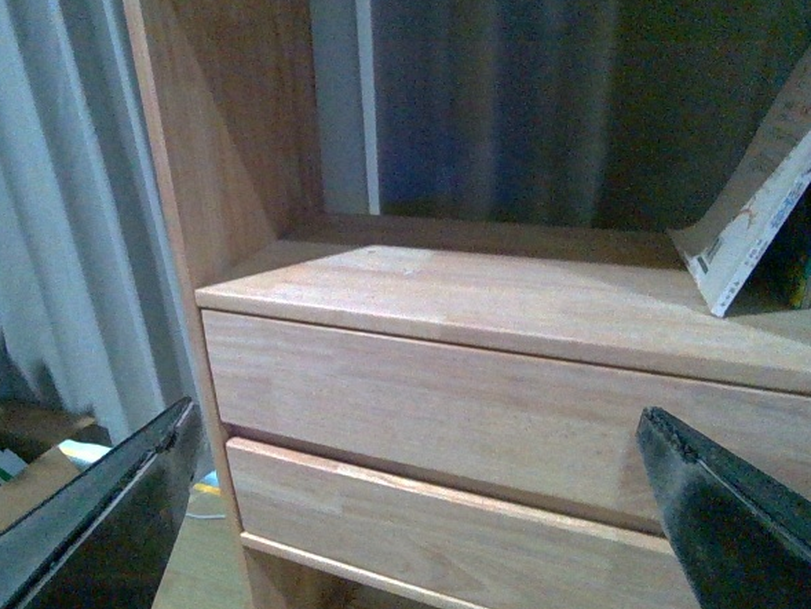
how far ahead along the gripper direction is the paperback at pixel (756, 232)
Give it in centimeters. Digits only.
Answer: 29.1
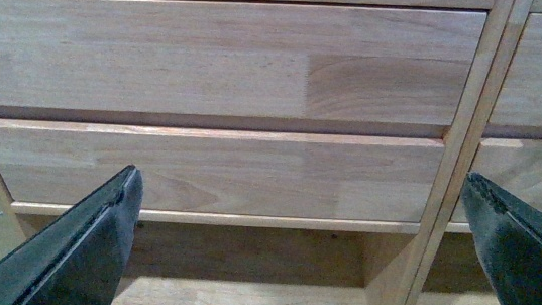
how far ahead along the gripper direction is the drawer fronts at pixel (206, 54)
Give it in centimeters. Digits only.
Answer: 30.5
